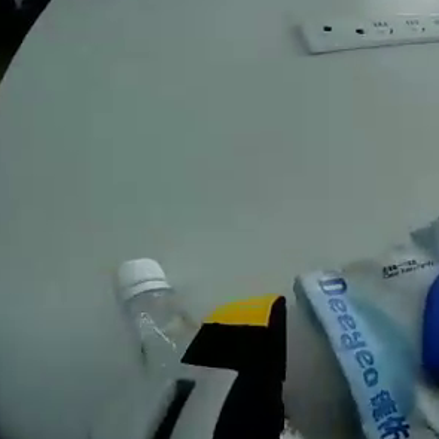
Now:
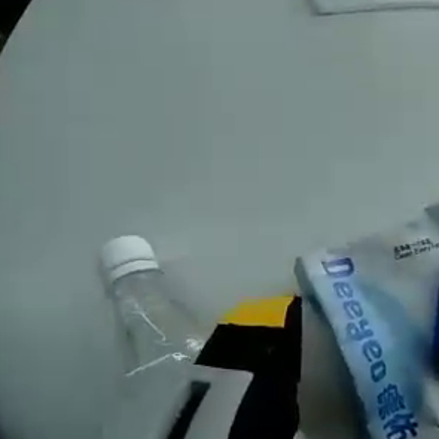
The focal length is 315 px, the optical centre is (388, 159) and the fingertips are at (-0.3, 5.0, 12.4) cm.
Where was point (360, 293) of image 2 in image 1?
[353, 309]
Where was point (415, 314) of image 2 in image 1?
[404, 327]
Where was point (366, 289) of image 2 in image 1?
[358, 304]
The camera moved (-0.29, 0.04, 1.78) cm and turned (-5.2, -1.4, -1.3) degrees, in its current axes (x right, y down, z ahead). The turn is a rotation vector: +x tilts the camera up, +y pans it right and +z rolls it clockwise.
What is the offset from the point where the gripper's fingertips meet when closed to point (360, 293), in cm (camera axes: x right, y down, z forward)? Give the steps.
Match in image 1: (353, 309)
Lens distortion: too large to triangulate
Depth ≈ 12.7 cm
Right of the camera ≈ -1.2 cm
Down from the camera ≈ 5.8 cm
Offset = (right, down, depth) - fingertips = (-1.2, 5.8, 12.7) - (-0.3, 5.0, 12.4) = (-0.9, 0.8, 0.3) cm
Is that point where the fingertips would close? yes
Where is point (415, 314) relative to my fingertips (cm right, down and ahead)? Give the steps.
Match in image 1: (404, 327)
Lens distortion: too large to triangulate
Depth ≈ 13.0 cm
Right of the camera ≈ 1.3 cm
Down from the camera ≈ 7.1 cm
Offset = (right, down, depth) - fingertips = (1.3, 7.1, 13.0) - (-0.3, 5.0, 12.4) = (1.6, 2.1, 0.6) cm
Is that point where the fingertips would close? no
